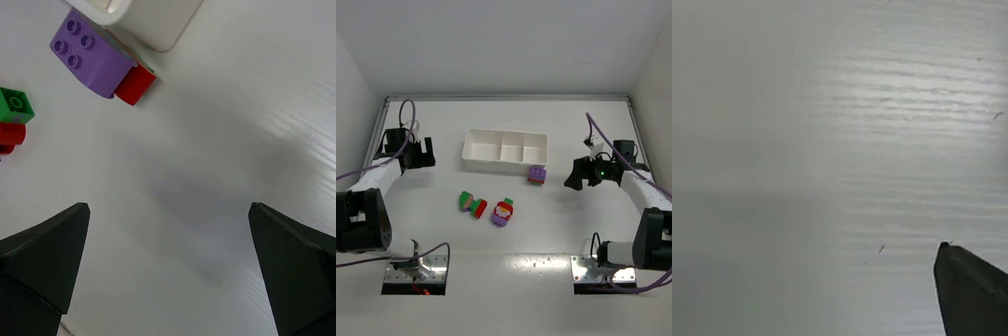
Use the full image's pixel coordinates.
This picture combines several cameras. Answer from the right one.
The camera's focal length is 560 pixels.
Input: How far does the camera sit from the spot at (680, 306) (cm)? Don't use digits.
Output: Twenty-two centimetres
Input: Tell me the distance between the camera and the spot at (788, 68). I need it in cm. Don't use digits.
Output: Twenty-two centimetres
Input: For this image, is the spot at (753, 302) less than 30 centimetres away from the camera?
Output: Yep
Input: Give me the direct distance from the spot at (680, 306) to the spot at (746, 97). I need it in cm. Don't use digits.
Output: Nine centimetres
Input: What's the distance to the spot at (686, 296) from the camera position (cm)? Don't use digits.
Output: Twenty-two centimetres
